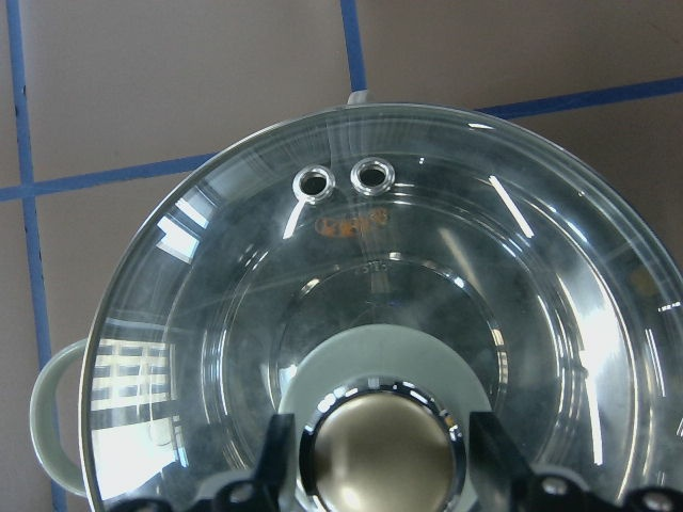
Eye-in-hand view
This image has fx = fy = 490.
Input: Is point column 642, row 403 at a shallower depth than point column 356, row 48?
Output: Yep.
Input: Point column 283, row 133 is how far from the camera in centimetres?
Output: Around 19.5 centimeters.
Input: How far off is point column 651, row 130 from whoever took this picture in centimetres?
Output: Looks like 31.4 centimeters.
